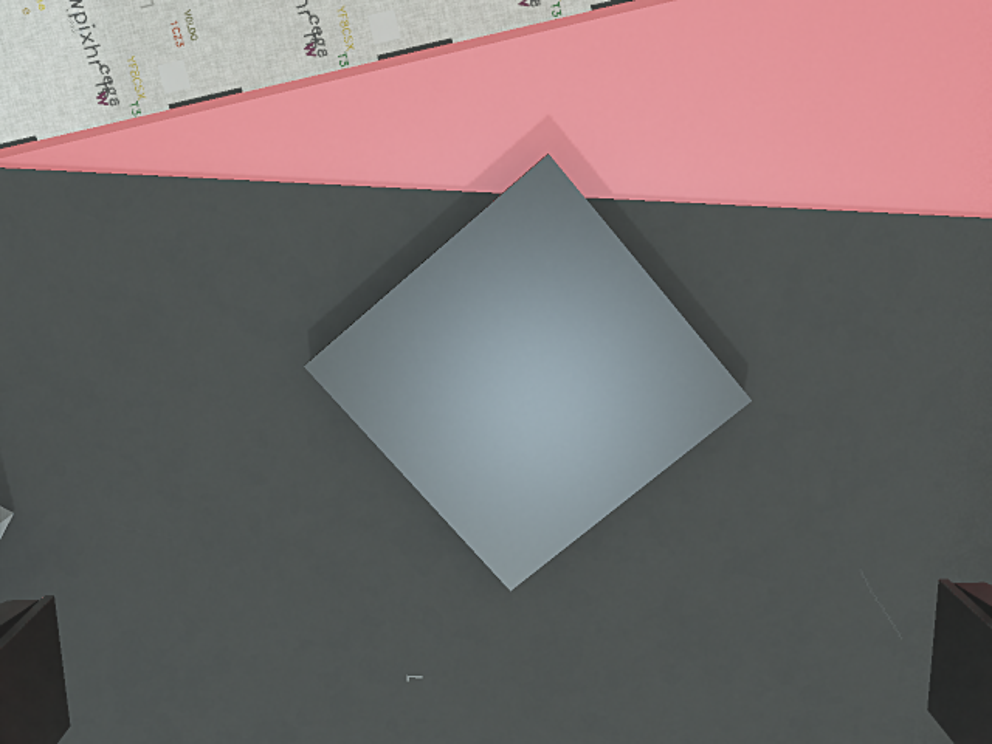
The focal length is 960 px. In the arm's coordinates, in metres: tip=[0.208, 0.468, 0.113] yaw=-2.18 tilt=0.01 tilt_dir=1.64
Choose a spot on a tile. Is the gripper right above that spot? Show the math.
Tile: at (529, 375)
Spot straight below the gripper: (498, 400)
Error right in the image ≈ 0.007 m
Error up in the image ≈ 0.005 m
Image right, in the arm's axes = (cos(yaw), sin(yaw)) = (cos(-2.18), sin(-2.18)) = (-0.572, -0.820)
Image up, in the arm's axes = (-sin(yaw), cos(yaw)) = (0.820, -0.572)
Move = error right × image right + error up × image up = 0.007 × (-0.572, -0.820) + 0.005 × (0.820, -0.572) = (0.000, -0.009) m
New position = tip + move = (0.208, 0.468) + (0.000, -0.009) = (0.208, 0.459) m
Distance to move = √(0.000² + (-0.009)²) = 0.009 m
Lined up (within 0.02 m)? 0.009 < 0.02, so yes
